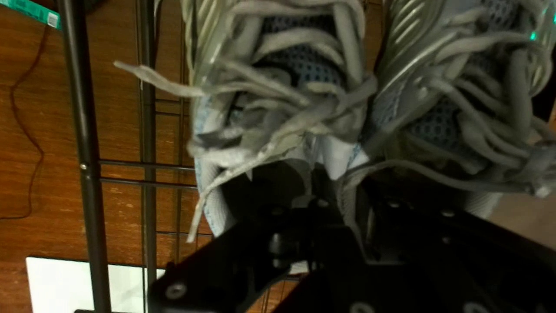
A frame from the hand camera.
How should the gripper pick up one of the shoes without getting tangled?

Grip a firm part of the shoe's body, keep clear of the loose laces, and lift it slowly away from the rack bars.

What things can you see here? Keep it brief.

Laced sneakers, black metal rack, dark gripper, wooden surface, white flat item, thin dark cord

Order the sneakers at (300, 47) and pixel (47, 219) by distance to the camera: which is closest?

sneakers at (300, 47)

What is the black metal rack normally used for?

It is used to hold and store things, such as shoes, off the floor.

